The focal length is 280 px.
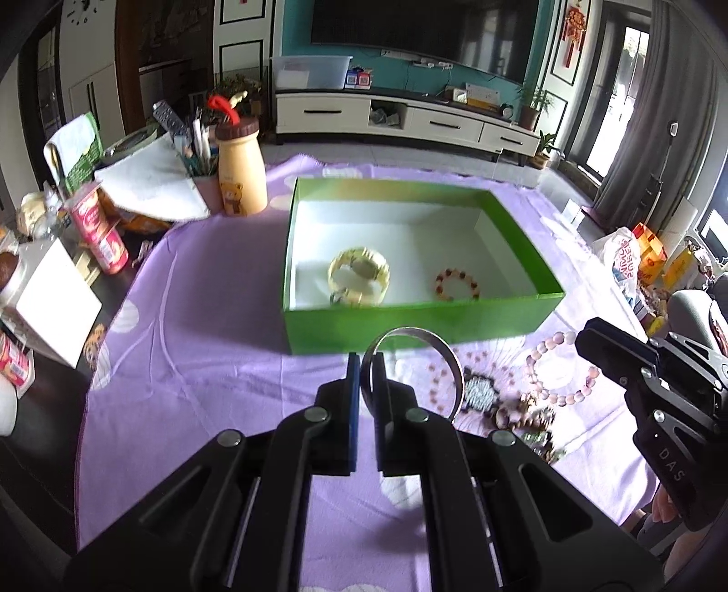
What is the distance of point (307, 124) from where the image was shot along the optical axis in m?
1.57

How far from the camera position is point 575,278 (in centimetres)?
37.6

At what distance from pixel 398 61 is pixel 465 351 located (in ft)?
6.93

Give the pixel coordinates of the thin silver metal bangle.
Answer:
[448, 355]

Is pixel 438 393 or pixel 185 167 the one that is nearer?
pixel 438 393

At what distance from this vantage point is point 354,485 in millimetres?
178

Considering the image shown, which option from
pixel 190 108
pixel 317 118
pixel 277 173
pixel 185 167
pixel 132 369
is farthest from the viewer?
pixel 190 108

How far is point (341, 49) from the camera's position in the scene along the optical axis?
4.624 feet

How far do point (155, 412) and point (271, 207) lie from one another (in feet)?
1.07

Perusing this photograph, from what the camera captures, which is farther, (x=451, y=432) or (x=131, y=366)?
(x=131, y=366)

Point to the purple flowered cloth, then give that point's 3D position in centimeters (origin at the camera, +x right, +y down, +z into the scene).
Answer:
[205, 346], at (-15.5, 5.7, 23.8)

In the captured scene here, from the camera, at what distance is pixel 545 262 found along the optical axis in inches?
10.49

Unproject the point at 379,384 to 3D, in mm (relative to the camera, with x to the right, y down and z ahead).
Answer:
(6, 35, 97)

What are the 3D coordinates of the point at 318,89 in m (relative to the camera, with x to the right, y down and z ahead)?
(-0.286, -1.244, 1.417)

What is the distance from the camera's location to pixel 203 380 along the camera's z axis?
21.5cm

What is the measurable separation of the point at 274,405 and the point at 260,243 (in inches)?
8.39

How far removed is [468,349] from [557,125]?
2847 mm

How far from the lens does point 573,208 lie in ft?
5.51

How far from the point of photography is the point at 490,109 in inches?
68.52
